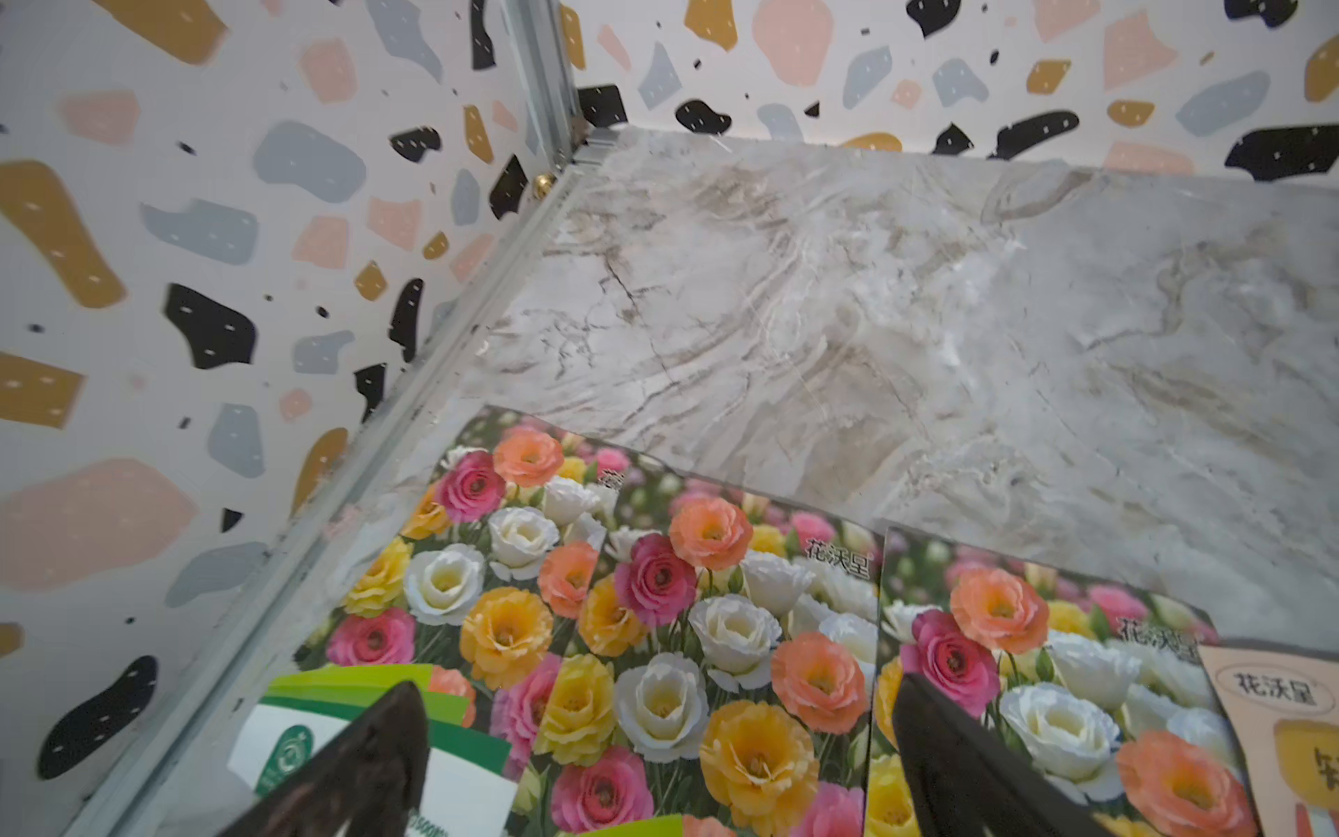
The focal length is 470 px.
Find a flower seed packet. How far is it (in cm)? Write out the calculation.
Position in the image: (708, 710)
Edge pixels: (570, 642), (873, 666)
Apparent span = sqrt((873 - 570)^2 + (666 - 642)^2) = 304 px
Actual span: about 11.8 cm
Distance = focal length * actual span / apparent span = 470 * 11.8 / 304 = 18.2 cm
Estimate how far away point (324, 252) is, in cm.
28.1
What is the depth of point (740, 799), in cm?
16.0
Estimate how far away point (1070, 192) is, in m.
0.33
